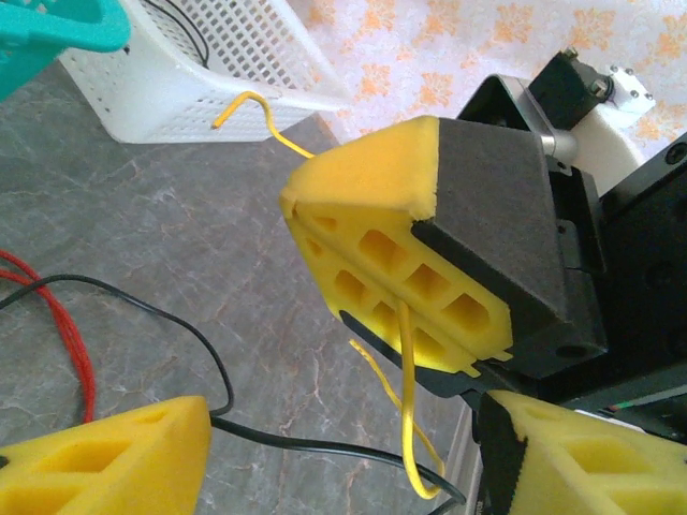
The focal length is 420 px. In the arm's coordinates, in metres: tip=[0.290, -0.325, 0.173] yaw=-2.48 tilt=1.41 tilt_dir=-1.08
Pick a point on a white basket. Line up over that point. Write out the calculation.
White basket: pixel (151, 93)
Spot straight below the gripper: below the picture
Gap right in the picture: about -0.082 m
Gap up in the picture: about 0.215 m
Picture right, in the arm's axes = (cos(yaw), sin(yaw)) = (cos(-2.48), sin(-2.48)) = (-0.789, -0.614)
Picture up, in the arm's axes = (-sin(yaw), cos(yaw)) = (0.614, -0.789)
Move = gap right * picture right + gap up * picture up = -0.082 * (-0.789, -0.614) + 0.215 * (0.614, -0.789) = (0.197, -0.119) m
Target = tip + move = (0.290, -0.325) + (0.197, -0.119) = (0.487, -0.444) m
Length of the move = sqrt(0.197^2 + (-0.119)^2) = 0.230 m
Lined up before moving (within 0.02 m)? 0.230 >= 0.02, so no
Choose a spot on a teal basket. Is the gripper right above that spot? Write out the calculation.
Teal basket: pixel (37, 27)
Spot straight below the gripper: below the picture
Gap right in the picture: about -0.121 m
Gap up in the picture: about 0.133 m
Picture right, in the arm's axes = (cos(yaw), sin(yaw)) = (cos(-2.48), sin(-2.48)) = (-0.789, -0.614)
Picture up, in the arm's axes = (-sin(yaw), cos(yaw)) = (0.614, -0.789)
Move = gap right * picture right + gap up * picture up = -0.121 * (-0.789, -0.614) + 0.133 * (0.614, -0.789) = (0.177, -0.031) m
Target = tip + move = (0.290, -0.325) + (0.177, -0.031) = (0.467, -0.356) m
Length of the move = sqrt(0.177^2 + (-0.031)^2) = 0.180 m
Lined up (within 0.02 m)? 0.180 >= 0.02, so no
